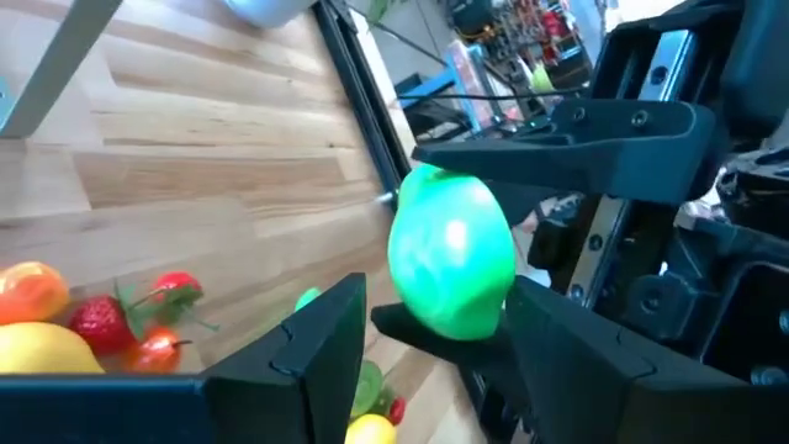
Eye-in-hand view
Question: A vertical line starts at the photo's centre and slides sideways. To reach a side edge without ever crossing the orange-yellow fruit at <33, 287>, which way should it slide, right or left?
(A) left
(B) right
Answer: (B)

Question: Would a sideways shift to the camera's right take the gripper away from or toward the orange-yellow fruit at <33, 287>?
(A) toward
(B) away from
Answer: (B)

Question: If the camera were level and pointing due south, would the lemon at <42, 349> be toward the east or west?
(A) west
(B) east
Answer: (B)

Question: Suppose a toy car drives from the strawberry at <100, 324> straight to the photo's left side. Does it have to cross the middle of the photo?
(A) no
(B) yes
Answer: (A)

Question: If an object at the centre and the lemon were listed from right to left, would the lemon be listed before or after the centre object?
(A) before
(B) after
Answer: (B)

